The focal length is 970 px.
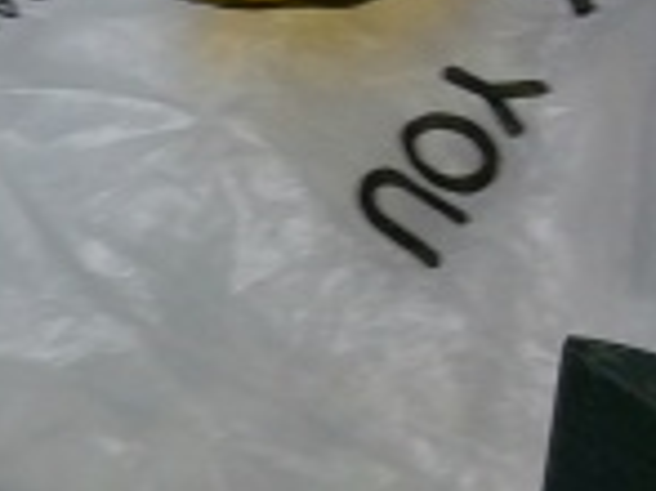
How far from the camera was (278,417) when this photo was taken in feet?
0.754

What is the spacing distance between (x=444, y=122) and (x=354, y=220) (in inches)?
1.84

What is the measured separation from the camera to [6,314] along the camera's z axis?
0.805 ft

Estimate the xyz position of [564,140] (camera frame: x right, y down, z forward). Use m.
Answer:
(0.065, -0.029, 0.294)

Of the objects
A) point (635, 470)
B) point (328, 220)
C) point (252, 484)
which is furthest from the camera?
point (328, 220)

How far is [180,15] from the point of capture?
305 mm

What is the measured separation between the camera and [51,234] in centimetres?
26.3

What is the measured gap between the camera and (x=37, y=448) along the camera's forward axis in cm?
22.0

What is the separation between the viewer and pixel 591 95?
0.307 meters

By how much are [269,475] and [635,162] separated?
14.0cm

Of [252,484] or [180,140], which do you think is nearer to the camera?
[252,484]

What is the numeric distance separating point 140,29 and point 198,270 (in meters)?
0.087

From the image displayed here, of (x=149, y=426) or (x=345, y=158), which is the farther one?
(x=345, y=158)

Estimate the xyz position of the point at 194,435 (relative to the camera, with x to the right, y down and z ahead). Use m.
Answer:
(-0.032, 0.045, 0.225)

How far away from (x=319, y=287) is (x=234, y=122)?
6.5 centimetres

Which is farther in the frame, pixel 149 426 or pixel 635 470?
pixel 149 426

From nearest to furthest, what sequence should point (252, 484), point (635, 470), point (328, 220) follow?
point (635, 470)
point (252, 484)
point (328, 220)

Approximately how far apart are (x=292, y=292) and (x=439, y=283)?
38 mm

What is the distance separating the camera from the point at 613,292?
0.849 feet

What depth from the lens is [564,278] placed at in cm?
26.1

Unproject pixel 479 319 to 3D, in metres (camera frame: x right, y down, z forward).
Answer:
(0.036, 0.019, 0.251)

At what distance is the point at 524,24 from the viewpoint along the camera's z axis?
0.327m

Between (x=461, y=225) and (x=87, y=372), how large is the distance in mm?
108
